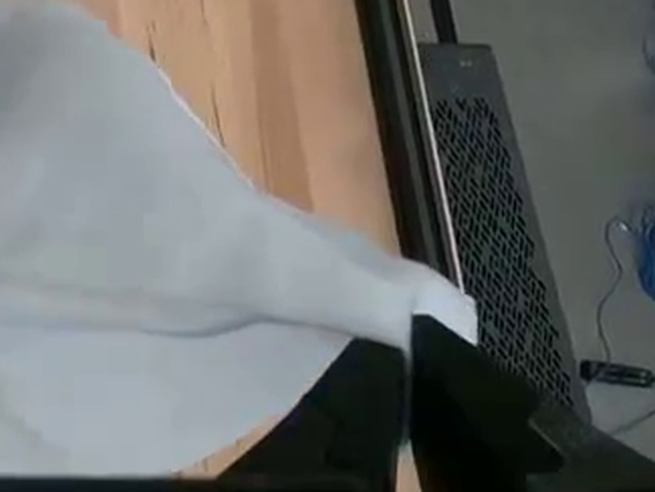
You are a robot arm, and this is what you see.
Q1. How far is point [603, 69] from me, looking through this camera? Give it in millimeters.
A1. About 1995 mm.

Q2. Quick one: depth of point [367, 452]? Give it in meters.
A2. Estimated at 0.062 m.

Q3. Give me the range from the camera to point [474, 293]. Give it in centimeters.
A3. Its depth is about 69.5 cm.

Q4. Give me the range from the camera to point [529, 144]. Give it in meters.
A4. About 1.723 m.

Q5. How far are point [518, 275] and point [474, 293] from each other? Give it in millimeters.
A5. About 77 mm apart.

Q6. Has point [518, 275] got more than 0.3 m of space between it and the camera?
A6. Yes.

